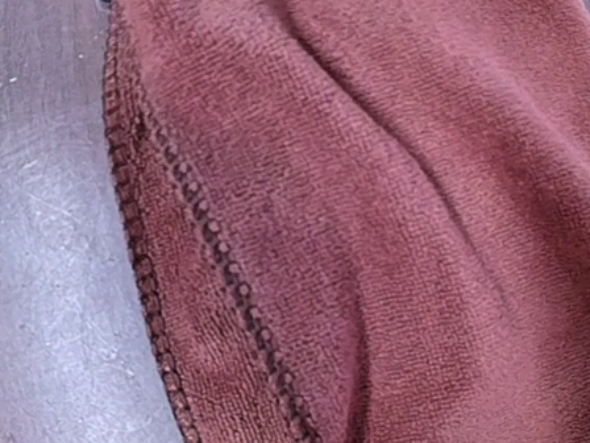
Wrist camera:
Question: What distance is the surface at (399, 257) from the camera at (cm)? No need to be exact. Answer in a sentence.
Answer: The range from the camera to the surface at (399, 257) is 10 cm.

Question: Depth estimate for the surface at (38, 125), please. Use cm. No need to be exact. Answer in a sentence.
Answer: In this image, the depth of the surface at (38, 125) is roughly 11 cm.

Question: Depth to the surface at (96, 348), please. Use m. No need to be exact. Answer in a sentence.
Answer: The distance between the lens and the surface at (96, 348) is 0.10 m.

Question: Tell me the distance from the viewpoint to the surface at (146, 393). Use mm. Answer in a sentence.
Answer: In this image, the depth of the surface at (146, 393) is roughly 102 mm.

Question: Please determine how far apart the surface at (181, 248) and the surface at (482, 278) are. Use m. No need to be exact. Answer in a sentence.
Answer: A straight line from the surface at (181, 248) to the surface at (482, 278) would be 0.07 m long.

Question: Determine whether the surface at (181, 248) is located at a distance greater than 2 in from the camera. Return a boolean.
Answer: True

